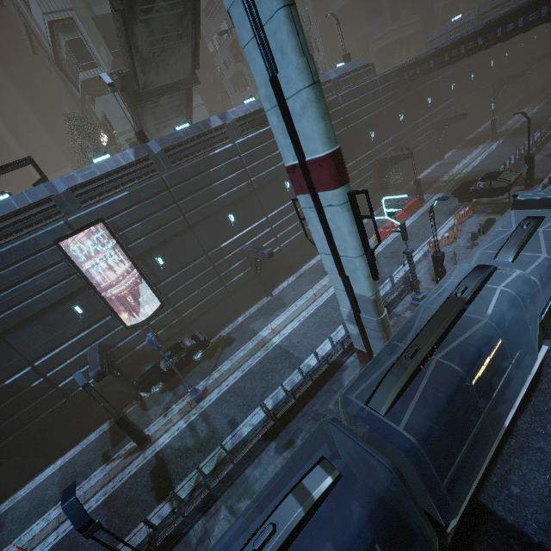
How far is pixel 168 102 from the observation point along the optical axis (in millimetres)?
22734

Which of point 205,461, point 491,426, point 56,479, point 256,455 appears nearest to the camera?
point 491,426

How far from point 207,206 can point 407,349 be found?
54.4 feet

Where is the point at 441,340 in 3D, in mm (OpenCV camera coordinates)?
(4432, 1738, 7367)

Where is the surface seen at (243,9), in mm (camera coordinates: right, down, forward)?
(-880, -7238, 7508)

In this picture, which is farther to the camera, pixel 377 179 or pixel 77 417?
pixel 377 179

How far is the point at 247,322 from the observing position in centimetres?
2167

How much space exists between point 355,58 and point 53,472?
229 ft

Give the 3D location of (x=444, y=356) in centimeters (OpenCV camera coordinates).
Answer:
(554, 266, 902)

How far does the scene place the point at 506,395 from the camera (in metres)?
8.26

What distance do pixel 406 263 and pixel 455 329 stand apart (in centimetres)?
1098

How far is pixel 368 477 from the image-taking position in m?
7.46

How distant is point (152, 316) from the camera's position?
58.0 feet

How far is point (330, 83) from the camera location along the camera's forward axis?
82.5 feet

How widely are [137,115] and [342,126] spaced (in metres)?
17.9

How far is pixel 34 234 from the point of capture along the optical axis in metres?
14.8

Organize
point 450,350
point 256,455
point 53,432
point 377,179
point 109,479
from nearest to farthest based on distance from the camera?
point 450,350, point 256,455, point 109,479, point 53,432, point 377,179

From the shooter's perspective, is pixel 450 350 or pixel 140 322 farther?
pixel 140 322

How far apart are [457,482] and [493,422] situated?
206 centimetres

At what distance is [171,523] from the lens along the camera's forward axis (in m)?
10.2

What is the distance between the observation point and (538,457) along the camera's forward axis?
30.5 feet

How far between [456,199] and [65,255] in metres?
30.2

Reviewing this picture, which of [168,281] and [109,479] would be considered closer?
[109,479]
